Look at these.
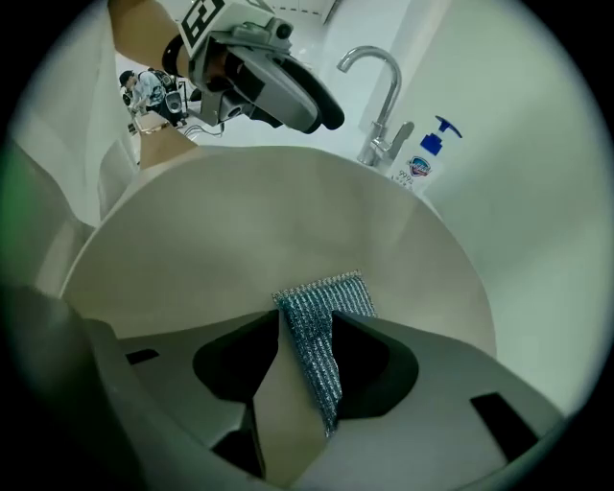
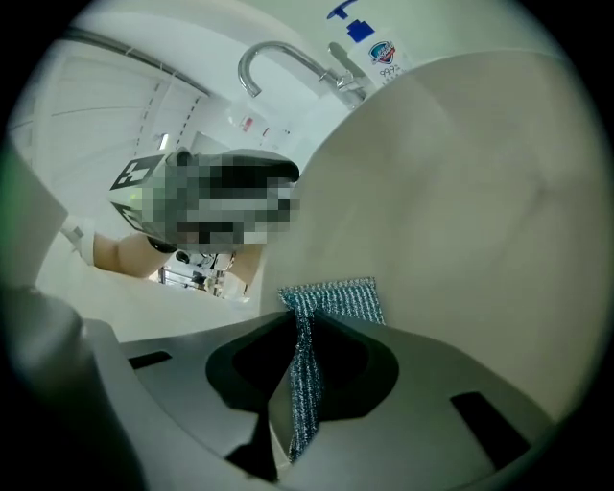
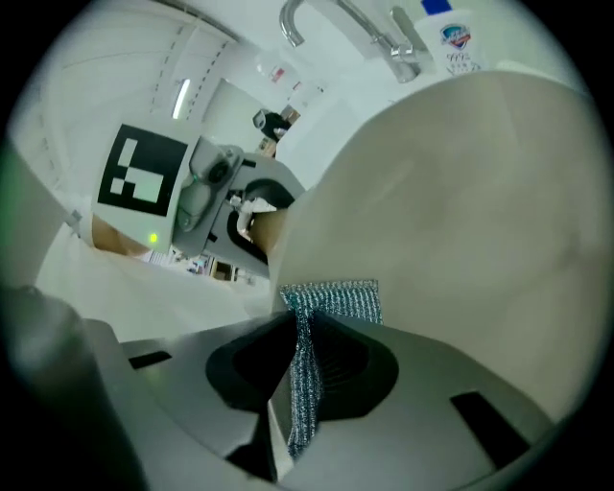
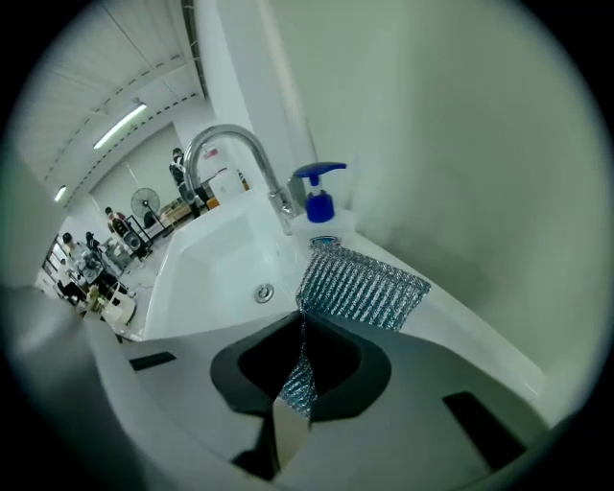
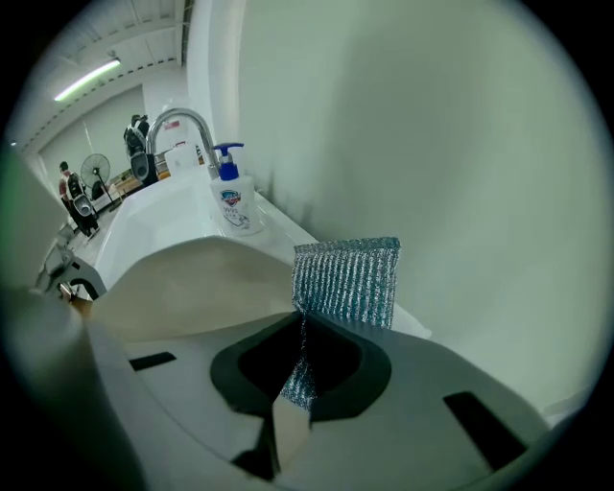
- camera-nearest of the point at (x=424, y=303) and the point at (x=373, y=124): The point at (x=373, y=124).
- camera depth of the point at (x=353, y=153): 232 millimeters.
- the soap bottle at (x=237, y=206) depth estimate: 229 millimeters.
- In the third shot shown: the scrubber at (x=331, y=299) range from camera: 117 millimeters.
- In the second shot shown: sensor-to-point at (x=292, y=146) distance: 562 millimeters.
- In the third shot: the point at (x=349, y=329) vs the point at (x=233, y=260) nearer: The point at (x=349, y=329).
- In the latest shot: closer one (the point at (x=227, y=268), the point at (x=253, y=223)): The point at (x=227, y=268).
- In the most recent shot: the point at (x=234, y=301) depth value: 180 millimeters.
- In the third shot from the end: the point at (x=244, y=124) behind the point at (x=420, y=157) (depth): 2833 millimeters.
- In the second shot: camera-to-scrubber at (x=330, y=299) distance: 113 millimeters.
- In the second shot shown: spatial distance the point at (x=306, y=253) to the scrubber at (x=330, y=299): 44 millimeters.
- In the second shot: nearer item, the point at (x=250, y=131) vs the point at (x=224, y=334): The point at (x=224, y=334).
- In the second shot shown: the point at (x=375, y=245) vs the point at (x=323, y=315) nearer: The point at (x=323, y=315).
